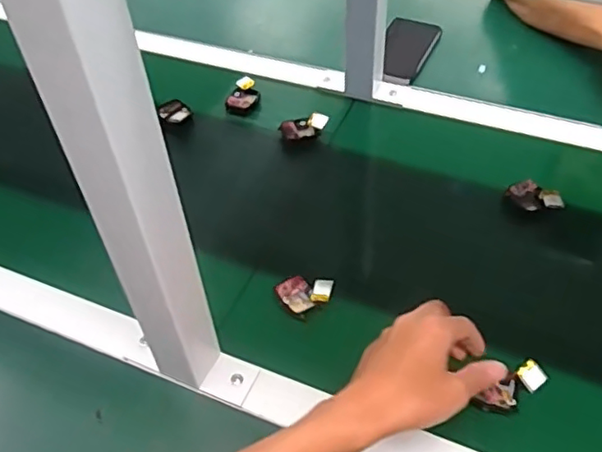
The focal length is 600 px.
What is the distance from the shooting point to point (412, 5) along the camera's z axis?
86.7 centimetres

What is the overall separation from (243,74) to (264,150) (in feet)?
0.386

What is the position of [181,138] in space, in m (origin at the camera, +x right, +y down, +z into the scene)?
(-0.148, -0.109, 0.746)

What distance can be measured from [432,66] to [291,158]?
0.261 meters

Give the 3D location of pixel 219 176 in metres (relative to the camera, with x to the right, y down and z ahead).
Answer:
(-0.099, -0.061, 0.732)

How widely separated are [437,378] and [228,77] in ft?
1.685

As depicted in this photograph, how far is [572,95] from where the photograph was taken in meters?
0.774

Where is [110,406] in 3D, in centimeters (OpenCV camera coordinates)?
(-16.0, 15.1, 50.2)

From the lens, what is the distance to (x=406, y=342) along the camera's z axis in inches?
17.20

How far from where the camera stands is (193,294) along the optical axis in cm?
45.1

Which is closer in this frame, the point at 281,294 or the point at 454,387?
the point at 454,387

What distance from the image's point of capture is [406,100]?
30.10 inches

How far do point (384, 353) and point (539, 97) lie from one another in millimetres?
501

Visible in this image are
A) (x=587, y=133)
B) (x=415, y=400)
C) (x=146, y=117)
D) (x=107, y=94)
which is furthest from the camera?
(x=587, y=133)

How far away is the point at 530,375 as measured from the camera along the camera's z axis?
1.625ft

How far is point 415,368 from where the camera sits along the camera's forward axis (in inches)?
16.47

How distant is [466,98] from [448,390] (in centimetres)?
48.0

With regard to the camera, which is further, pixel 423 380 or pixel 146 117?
pixel 423 380

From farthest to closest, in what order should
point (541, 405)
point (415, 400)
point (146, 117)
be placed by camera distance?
point (541, 405), point (415, 400), point (146, 117)

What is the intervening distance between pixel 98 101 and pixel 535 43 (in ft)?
2.294

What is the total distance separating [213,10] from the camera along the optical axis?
1.133m

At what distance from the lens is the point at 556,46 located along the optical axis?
0.810m

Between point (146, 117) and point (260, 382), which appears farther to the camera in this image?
point (260, 382)
